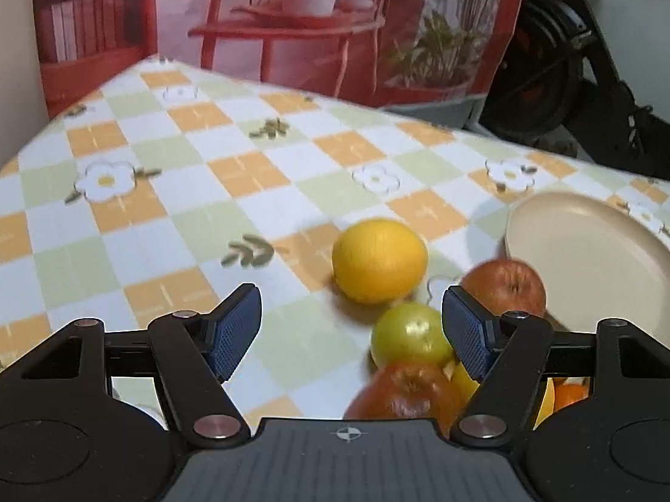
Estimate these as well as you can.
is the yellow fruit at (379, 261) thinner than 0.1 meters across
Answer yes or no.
yes
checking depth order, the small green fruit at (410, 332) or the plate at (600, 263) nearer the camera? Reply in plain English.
For the small green fruit at (410, 332) versus the plate at (600, 263), closer to the camera is the small green fruit.
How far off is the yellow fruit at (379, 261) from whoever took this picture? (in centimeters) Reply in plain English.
The z-distance from the camera to the yellow fruit at (379, 261) is 26.5 centimeters.
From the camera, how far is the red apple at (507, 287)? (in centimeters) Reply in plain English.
Along the camera's viewing axis, the red apple at (507, 287) is 25.2 centimeters out.
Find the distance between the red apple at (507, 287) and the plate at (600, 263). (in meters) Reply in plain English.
The distance of the red apple at (507, 287) from the plate at (600, 263) is about 0.169 meters.
